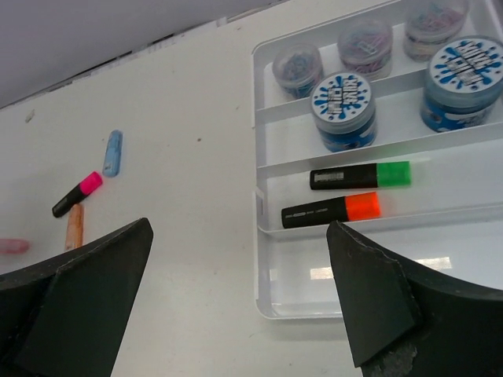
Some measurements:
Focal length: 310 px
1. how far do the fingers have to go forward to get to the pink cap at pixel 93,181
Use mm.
248mm
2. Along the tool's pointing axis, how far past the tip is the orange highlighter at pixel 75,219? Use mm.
195mm
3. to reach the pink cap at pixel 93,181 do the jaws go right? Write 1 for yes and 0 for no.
0
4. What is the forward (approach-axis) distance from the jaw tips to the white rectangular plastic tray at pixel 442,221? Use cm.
8.7cm
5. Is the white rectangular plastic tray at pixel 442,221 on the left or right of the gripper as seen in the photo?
Right
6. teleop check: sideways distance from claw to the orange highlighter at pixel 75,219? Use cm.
Left by 27.9cm
